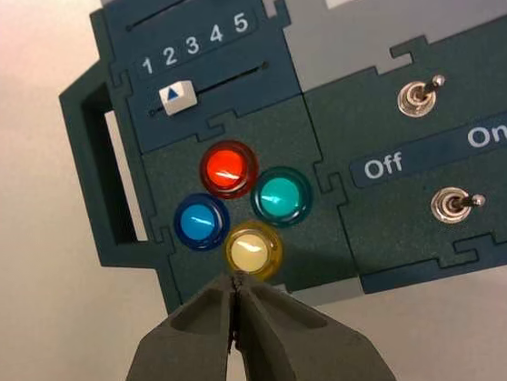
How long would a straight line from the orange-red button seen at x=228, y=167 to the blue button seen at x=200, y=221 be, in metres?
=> 0.033 m
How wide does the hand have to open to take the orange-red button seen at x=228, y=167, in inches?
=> 1.3 in
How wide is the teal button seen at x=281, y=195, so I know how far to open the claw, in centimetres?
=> 3.0 cm
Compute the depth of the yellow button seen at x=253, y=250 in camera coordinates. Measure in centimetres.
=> 20.5 cm
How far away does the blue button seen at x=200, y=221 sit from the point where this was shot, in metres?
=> 0.212 m
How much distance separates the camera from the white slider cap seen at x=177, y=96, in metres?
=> 0.208 m
